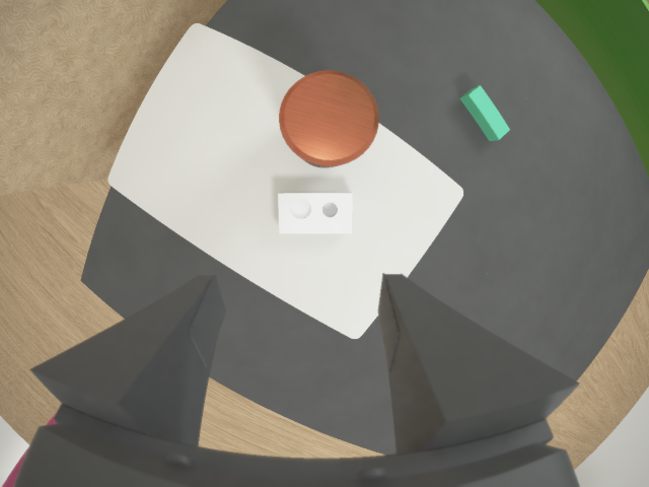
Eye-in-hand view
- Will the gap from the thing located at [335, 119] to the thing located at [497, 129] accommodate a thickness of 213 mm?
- no
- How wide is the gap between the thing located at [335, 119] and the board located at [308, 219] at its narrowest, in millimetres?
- 25 mm
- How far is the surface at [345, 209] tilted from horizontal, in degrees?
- 0°
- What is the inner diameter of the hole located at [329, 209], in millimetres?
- 16 mm
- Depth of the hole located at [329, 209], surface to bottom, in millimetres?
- 11 mm
